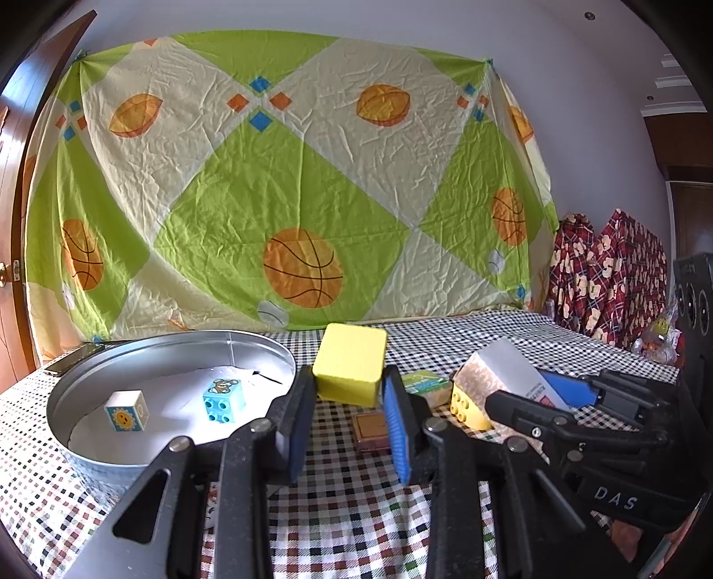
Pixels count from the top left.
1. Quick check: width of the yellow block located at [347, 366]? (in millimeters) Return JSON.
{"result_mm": 29}
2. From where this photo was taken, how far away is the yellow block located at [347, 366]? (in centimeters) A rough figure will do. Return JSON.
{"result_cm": 11}
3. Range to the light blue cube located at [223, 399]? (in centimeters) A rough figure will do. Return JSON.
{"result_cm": 23}
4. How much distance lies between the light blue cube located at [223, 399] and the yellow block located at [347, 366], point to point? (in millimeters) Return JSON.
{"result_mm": 177}
